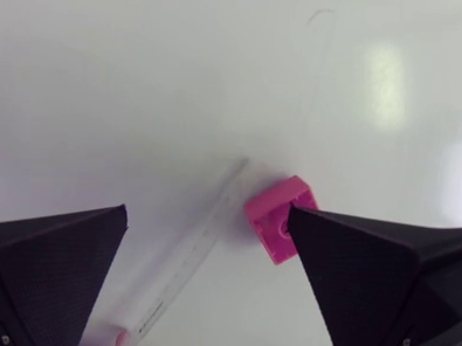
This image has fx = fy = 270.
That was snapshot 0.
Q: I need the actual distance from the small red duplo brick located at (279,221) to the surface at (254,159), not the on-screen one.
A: They're about 3.4 cm apart.
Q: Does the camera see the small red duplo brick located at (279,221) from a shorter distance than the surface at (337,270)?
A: no
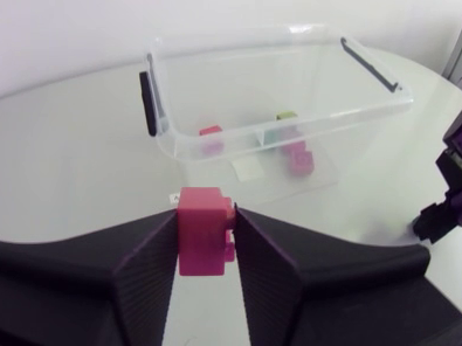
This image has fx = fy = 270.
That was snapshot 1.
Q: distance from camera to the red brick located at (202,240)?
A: Roughly 10.8 cm from the viewpoint.
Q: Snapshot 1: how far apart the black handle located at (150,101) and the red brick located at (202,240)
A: Best guess: 16.0 cm.
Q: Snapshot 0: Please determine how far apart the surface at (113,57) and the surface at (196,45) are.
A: roughly 4.3 cm
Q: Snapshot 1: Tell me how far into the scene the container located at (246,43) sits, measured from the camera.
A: I'd say 31.6 cm.
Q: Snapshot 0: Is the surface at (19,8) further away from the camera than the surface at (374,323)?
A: yes
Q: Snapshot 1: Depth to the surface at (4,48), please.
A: It's roughly 38.4 cm from the lens.
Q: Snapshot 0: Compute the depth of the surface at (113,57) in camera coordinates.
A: It's 11.3 cm away.
